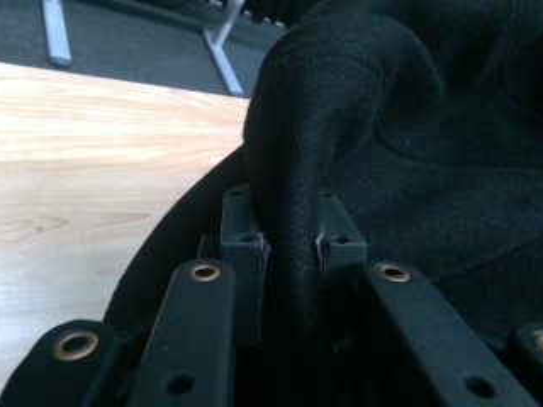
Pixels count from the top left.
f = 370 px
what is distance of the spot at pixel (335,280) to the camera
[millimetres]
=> About 83 millimetres
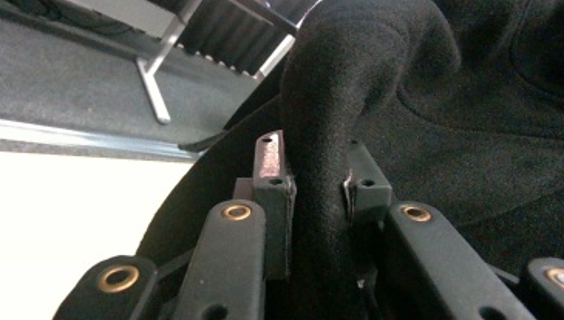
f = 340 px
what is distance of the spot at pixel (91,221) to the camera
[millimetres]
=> About 420 millimetres
